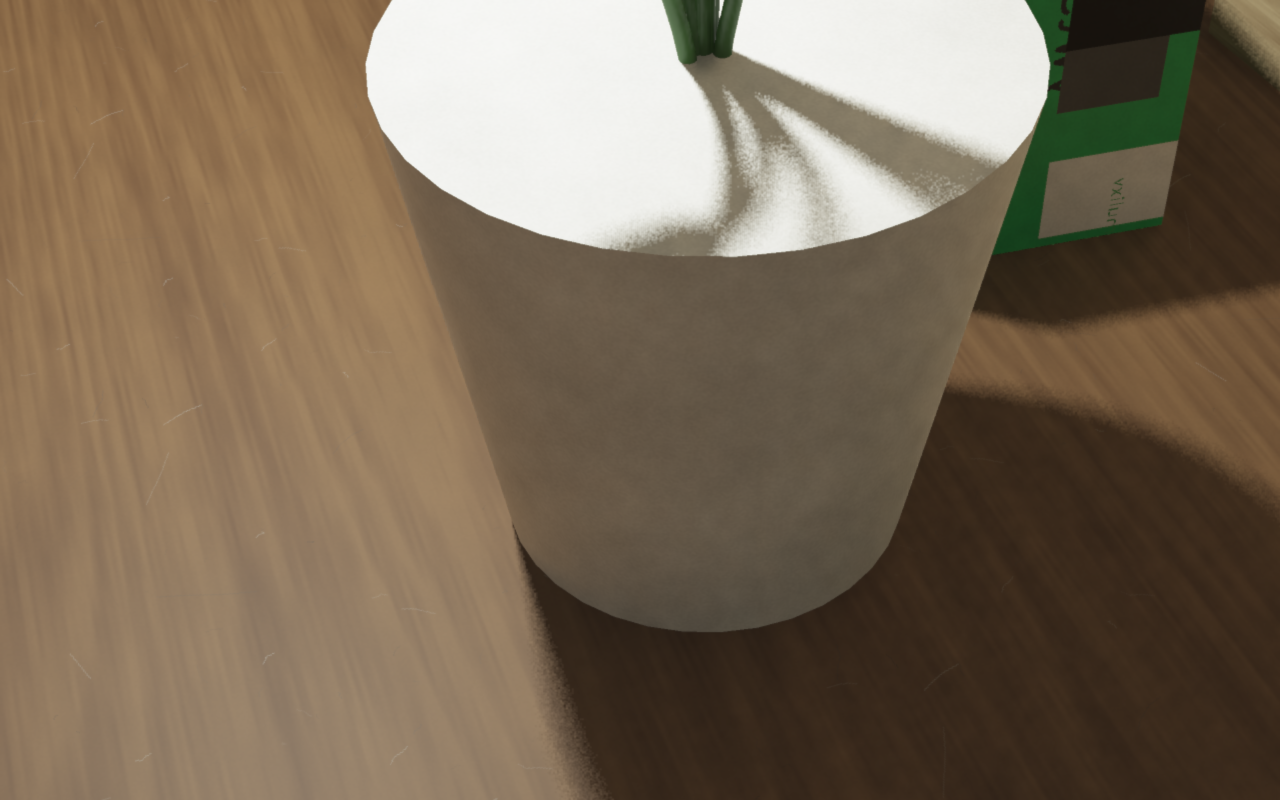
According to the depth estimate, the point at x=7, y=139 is 62.1 centimeters from the camera.
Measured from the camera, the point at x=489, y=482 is 50.2 centimeters away.
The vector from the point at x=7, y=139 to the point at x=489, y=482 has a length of 22.6 centimeters.
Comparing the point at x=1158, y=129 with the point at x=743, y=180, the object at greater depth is the point at x=1158, y=129.
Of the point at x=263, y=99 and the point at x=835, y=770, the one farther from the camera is the point at x=263, y=99.
